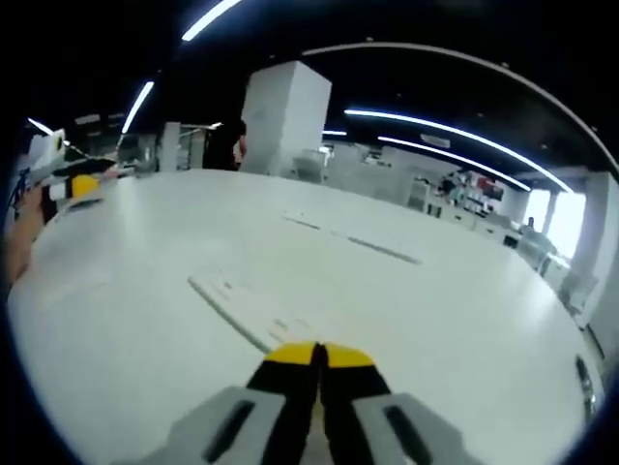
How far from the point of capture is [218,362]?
0.097 metres

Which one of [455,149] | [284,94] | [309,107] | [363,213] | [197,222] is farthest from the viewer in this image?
[455,149]

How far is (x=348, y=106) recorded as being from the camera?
369.2 centimetres

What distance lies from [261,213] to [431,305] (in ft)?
1.059

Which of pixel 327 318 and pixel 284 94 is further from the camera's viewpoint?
pixel 284 94

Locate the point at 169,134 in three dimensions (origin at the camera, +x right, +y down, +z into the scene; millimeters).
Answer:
(-3726, -2872, 3524)

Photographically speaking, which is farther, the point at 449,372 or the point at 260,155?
the point at 260,155

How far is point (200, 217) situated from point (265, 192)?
0.309 metres

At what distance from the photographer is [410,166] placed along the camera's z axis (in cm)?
450.2

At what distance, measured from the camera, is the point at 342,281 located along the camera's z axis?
0.201 metres

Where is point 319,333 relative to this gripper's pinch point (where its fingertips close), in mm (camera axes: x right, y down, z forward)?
(-10, 5, 7)

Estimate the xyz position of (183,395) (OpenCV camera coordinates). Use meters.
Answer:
(-0.072, 0.079, 0.069)

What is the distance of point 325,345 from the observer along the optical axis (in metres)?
0.100

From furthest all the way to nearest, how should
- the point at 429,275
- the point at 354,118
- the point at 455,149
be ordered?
the point at 354,118
the point at 455,149
the point at 429,275

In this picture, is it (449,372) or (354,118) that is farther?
(354,118)

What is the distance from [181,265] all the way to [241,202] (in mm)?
292

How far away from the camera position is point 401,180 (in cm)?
91.7

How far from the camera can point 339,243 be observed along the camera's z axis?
28.9cm

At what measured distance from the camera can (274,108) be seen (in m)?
2.199

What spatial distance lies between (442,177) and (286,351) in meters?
5.521

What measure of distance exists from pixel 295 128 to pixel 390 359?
282.4 cm

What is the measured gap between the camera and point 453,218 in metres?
1.692

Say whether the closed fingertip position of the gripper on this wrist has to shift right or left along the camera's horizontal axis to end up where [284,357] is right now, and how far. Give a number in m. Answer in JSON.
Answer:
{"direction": "left", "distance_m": 0.027}

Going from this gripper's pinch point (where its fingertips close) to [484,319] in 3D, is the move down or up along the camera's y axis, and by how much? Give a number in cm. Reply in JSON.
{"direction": "down", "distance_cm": 2.2}

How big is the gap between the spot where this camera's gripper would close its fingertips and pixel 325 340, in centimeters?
1.0

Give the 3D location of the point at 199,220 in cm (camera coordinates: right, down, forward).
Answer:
(-20.2, -4.7, 30.7)
